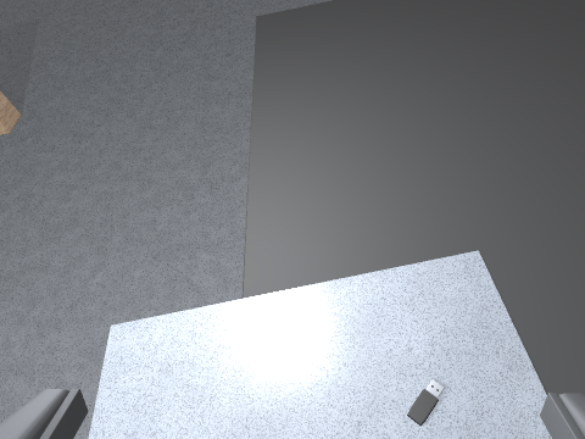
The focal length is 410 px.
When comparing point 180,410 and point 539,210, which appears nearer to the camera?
point 180,410

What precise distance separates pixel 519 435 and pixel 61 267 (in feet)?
6.01

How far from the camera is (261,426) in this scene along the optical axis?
15.34 inches

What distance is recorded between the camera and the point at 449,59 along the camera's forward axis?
2.252 ft

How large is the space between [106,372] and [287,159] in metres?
0.36

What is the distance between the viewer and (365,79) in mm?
699

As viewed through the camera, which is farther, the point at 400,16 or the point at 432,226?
the point at 400,16

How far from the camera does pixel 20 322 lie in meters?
1.63

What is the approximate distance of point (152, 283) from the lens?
1613mm

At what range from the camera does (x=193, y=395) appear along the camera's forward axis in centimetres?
42.2

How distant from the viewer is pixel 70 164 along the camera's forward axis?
2.22 metres

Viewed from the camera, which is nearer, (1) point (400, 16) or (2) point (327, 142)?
(2) point (327, 142)

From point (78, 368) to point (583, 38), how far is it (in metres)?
1.65

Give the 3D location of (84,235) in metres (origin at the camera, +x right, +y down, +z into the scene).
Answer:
(-0.904, 0.072, 1.857)

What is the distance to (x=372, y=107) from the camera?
649 millimetres

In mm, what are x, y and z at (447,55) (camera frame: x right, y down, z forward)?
(265, -279, 694)

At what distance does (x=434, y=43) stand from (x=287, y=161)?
1.191 feet

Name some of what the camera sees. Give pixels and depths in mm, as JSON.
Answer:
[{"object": "USB stick", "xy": [425, 403], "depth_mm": 363}]
